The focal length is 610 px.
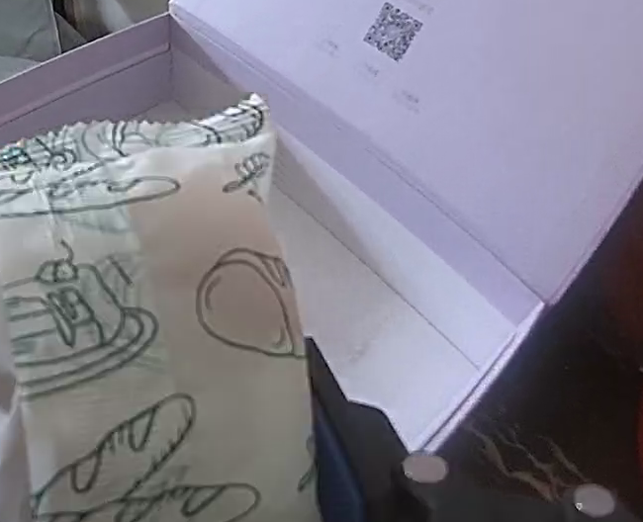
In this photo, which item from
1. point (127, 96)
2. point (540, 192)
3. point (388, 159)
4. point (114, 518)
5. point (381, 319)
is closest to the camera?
point (114, 518)

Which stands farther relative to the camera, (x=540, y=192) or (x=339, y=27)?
(x=339, y=27)

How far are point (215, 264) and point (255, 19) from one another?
199 mm

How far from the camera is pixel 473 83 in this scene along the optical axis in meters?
0.219

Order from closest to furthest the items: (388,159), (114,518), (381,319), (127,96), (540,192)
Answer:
(114,518) → (540,192) → (388,159) → (381,319) → (127,96)

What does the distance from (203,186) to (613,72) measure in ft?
0.566

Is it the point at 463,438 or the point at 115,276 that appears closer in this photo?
the point at 115,276

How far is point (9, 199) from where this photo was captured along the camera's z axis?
0.263 feet

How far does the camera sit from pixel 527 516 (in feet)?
0.274

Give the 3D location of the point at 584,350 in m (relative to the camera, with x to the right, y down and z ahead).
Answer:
(0.131, 0.045, 0.277)

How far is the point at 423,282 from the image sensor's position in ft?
0.835

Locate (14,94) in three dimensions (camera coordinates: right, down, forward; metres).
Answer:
(-0.134, -0.074, 0.237)

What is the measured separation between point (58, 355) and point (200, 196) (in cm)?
3.3

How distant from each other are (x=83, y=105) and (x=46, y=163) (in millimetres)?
205

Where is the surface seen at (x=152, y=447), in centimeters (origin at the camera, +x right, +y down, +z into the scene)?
(-2.2, 2.6, 7.9)

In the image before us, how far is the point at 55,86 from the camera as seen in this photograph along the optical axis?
0.824 ft

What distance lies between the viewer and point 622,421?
10.17 inches

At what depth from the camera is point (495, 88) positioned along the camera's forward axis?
0.216 metres

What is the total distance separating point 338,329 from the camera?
0.838 feet

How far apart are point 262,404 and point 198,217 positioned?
0.030 m

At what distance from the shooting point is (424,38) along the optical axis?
22.5 centimetres

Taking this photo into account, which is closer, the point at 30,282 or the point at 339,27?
the point at 30,282
